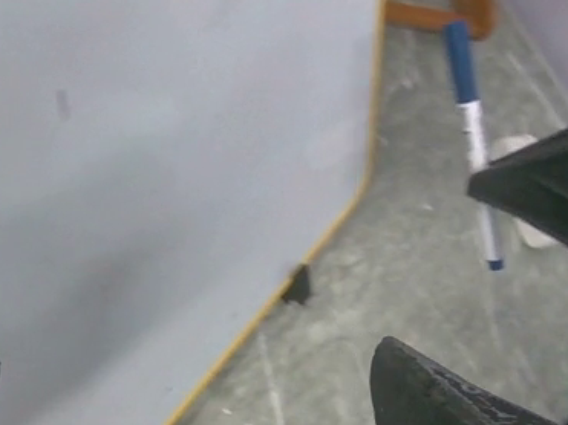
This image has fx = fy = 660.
Would you say the spot at [360, 199] or the spot at [163, 352] is farther from the camera?
Options: the spot at [360, 199] | the spot at [163, 352]
the spot at [360, 199]
What is the direct line distance between the spot at [493, 297] and the spot at [163, 352]?
Options: 34.2 cm | 23.4 cm
34.2 cm
is the spot at [346, 168] nearer to camera compared to the spot at [461, 243]
Options: No | Yes
Yes
Compare the depth of the spot at [256, 153] and the spot at [493, 297]; which is closer to the camera?
Options: the spot at [256, 153] | the spot at [493, 297]
the spot at [256, 153]
